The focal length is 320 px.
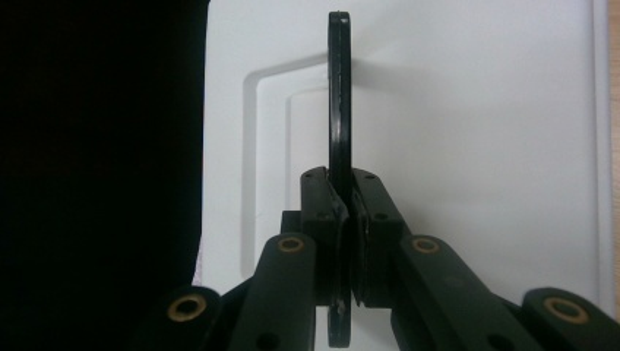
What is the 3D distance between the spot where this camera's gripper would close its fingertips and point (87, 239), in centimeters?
102.3

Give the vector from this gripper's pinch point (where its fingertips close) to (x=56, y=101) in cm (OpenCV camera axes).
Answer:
(-67.3, -19.9, 71.4)

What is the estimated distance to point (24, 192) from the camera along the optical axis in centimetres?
80.8

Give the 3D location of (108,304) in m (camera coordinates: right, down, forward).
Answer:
(-0.593, 0.384, 0.933)

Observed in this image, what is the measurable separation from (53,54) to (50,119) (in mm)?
165

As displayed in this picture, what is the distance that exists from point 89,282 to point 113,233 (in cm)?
14.8

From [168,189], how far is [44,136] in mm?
349

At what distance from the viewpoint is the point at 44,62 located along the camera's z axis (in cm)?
78.5

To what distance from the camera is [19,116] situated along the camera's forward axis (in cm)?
79.8

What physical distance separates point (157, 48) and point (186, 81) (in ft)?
0.385

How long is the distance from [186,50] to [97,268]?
69.2 cm

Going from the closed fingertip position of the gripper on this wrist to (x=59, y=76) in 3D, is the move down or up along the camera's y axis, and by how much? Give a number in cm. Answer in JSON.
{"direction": "up", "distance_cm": 25.9}

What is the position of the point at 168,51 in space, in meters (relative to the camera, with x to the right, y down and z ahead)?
(-0.416, -0.365, 0.937)

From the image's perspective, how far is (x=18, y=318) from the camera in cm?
80.4

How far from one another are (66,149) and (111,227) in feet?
0.813

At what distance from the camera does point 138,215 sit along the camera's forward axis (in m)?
0.979

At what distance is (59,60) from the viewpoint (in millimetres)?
799

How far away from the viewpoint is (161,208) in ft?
3.354

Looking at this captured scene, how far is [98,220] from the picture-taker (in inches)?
35.87

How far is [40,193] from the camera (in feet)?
2.715

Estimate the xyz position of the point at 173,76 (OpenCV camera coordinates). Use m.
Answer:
(-0.415, -0.300, 0.965)
